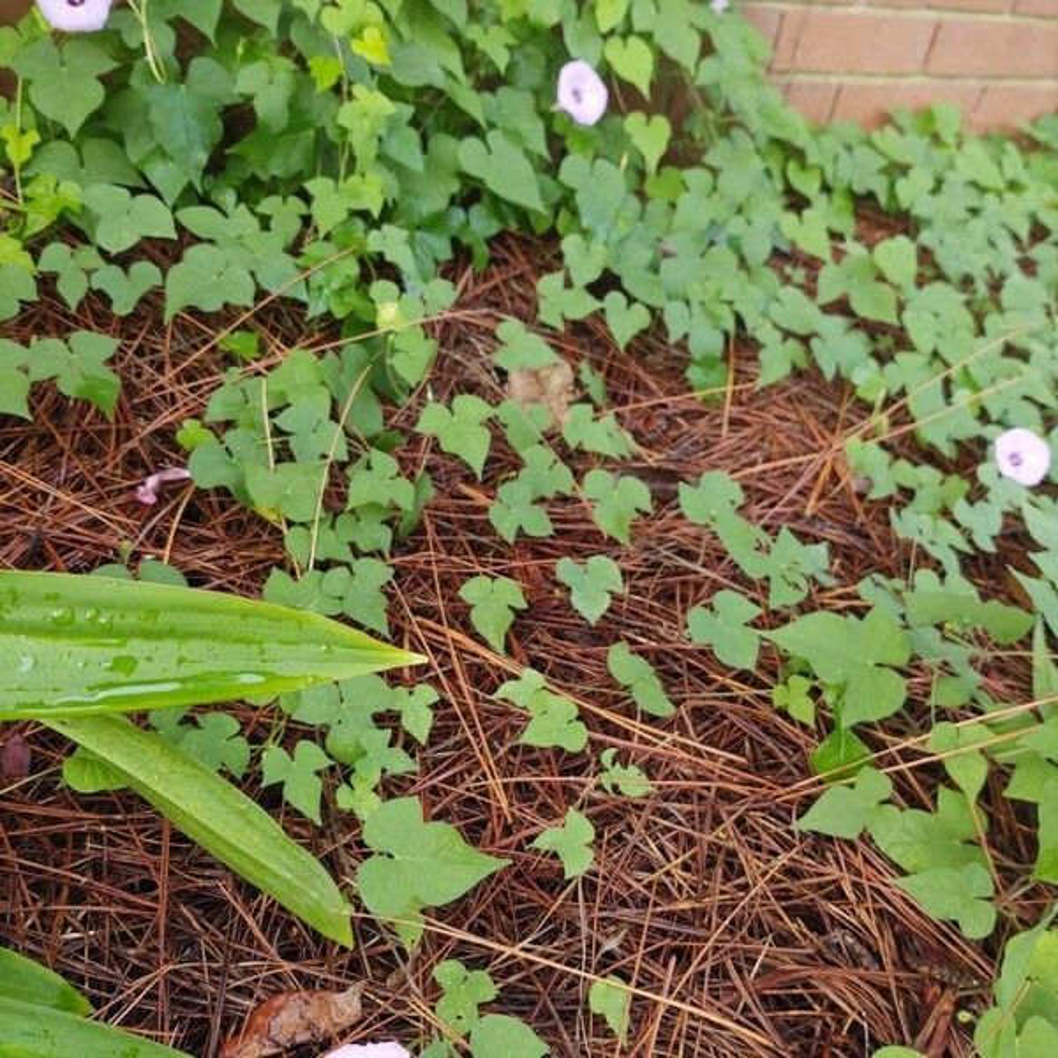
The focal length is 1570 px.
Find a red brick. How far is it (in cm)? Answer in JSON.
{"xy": [863, 43], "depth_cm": 195.1}
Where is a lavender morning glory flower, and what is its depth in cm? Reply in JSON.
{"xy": [582, 92], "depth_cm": 170.8}
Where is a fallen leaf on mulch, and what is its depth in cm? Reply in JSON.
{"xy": [543, 388], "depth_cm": 164.9}
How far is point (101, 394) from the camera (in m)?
1.455
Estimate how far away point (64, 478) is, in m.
1.456
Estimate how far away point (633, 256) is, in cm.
173.3
